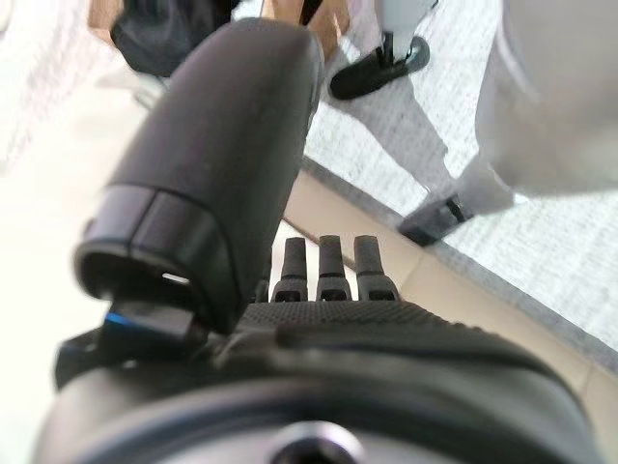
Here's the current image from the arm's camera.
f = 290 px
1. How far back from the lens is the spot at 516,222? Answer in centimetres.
around 51.5 cm
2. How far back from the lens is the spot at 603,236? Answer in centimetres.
around 48.0 cm
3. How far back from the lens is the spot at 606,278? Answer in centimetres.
around 48.0 cm
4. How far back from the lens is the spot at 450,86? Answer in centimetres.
around 55.6 cm
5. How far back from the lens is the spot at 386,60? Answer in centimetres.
around 57.3 cm
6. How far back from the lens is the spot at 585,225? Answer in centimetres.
around 48.6 cm
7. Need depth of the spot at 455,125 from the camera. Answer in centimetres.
around 55.2 cm
